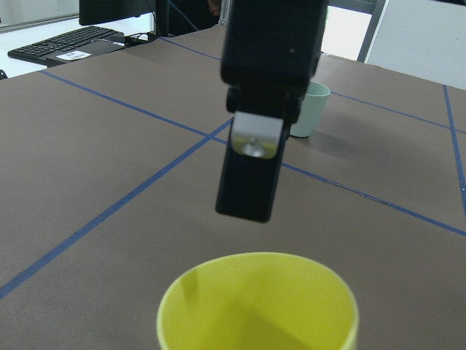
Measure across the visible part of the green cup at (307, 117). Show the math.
Real size ≈ 10.3 cm
Opposite edges: (299, 137), (321, 84)
Apparent size = √((321 - 299)² + (137 - 84)²) = 57 px
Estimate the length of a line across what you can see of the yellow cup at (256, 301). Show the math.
Real size ≈ 7.7 cm
Opposite edges: (162, 301), (354, 301)
Apparent size = 354 - 162 = 192 px
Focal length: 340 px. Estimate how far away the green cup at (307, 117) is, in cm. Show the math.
Distance = focal length · real size / apparent size = 340 · 10.3 / 57 = 61.4 cm
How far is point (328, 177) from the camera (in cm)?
51.1
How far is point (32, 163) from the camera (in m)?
0.433
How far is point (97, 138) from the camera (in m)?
0.503
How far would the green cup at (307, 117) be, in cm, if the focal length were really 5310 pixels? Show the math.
Distance = focal length · real size / apparent size = 5310 · 10.3 / 57 = 959.5 cm
